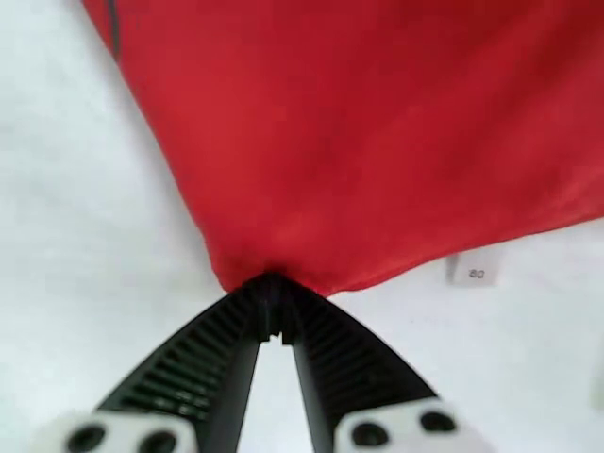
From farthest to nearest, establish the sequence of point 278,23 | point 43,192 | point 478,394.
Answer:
point 478,394, point 43,192, point 278,23

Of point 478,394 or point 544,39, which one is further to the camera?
point 478,394

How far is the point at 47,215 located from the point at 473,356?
155mm

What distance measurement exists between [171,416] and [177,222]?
74 millimetres

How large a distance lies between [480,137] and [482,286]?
51 mm

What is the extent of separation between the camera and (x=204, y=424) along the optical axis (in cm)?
7.8

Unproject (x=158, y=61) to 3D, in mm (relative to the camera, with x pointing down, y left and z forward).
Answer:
(-46, 40, 121)

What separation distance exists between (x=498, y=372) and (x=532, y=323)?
2.2cm

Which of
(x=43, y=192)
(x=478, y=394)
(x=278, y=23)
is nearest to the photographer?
(x=278, y=23)

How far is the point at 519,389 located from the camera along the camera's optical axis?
0.159 m

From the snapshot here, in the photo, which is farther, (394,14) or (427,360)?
(427,360)

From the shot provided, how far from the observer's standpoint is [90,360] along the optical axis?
15.7 cm

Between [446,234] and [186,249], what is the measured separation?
0.281 ft

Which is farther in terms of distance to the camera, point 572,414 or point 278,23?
point 572,414

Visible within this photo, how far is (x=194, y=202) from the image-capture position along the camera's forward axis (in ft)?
0.439

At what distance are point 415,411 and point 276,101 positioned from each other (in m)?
0.090

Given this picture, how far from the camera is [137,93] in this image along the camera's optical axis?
12.5 cm

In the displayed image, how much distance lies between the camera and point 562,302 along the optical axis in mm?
148

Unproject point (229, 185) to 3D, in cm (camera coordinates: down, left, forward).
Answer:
(-1.3, 2.2, 13.2)

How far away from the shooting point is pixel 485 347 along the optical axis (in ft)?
0.506

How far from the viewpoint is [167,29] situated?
118 mm

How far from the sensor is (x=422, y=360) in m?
0.156

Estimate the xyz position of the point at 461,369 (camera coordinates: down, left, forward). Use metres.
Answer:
(0.053, -0.058, 0.157)
